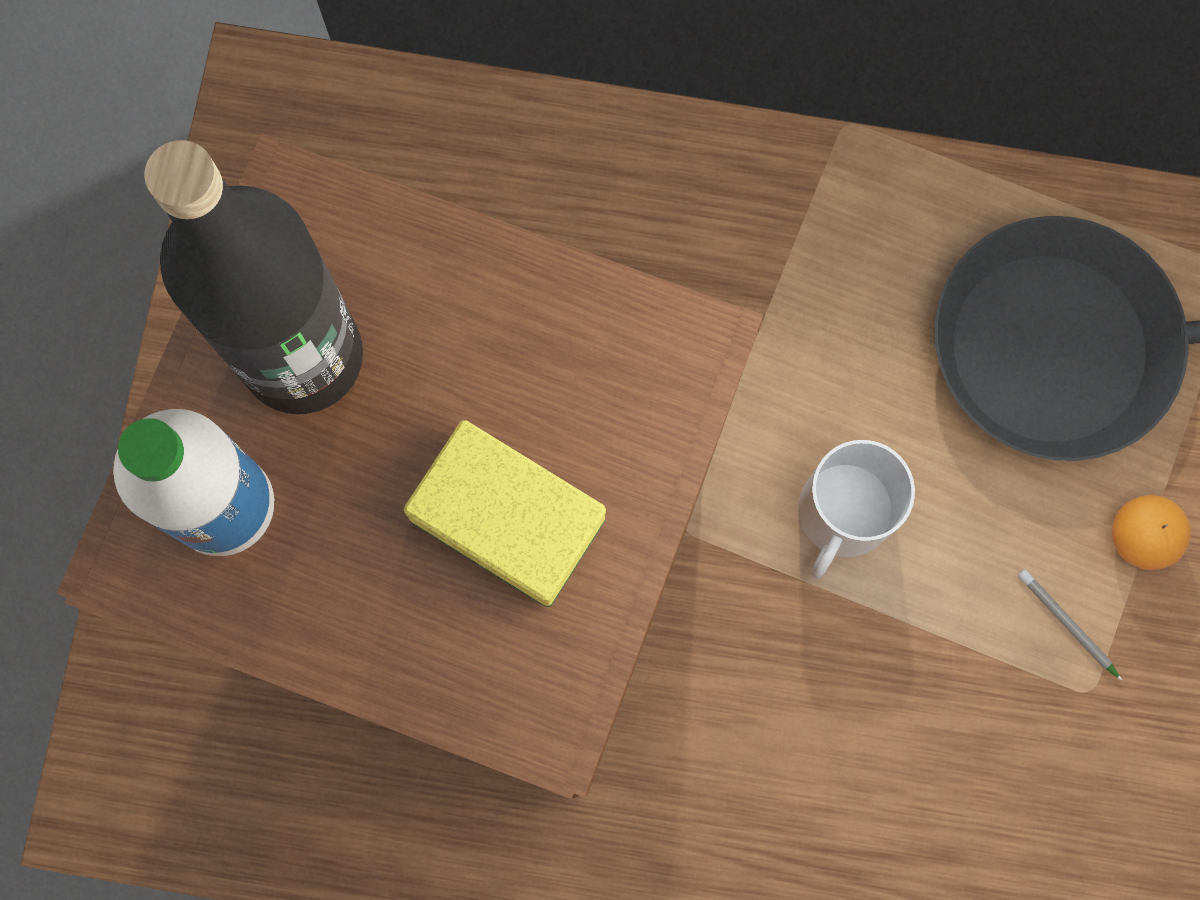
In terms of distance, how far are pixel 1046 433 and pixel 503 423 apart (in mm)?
755

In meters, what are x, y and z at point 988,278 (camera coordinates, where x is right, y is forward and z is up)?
(0.379, 1.605, 0.167)

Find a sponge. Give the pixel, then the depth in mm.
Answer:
(505, 513), 946 mm

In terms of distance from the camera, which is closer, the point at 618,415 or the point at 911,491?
the point at 618,415

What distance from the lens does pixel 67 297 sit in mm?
2242

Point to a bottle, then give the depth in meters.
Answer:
[193,482], 0.850 meters

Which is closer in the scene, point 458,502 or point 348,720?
point 458,502

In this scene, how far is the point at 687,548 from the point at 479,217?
604 millimetres

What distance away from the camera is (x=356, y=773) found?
4.960 feet

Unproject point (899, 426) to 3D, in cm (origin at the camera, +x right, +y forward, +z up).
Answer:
(28.8, 157.9, 2.3)

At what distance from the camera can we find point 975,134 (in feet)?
7.118

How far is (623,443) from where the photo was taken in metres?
0.994

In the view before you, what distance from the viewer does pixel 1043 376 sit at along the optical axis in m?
1.585

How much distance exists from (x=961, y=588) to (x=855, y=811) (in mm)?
231

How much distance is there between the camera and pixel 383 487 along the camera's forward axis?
98.8cm

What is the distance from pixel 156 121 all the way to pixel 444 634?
153.4 cm

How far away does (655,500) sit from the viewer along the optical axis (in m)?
0.987

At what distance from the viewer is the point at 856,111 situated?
2162 mm

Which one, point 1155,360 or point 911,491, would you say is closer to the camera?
point 911,491
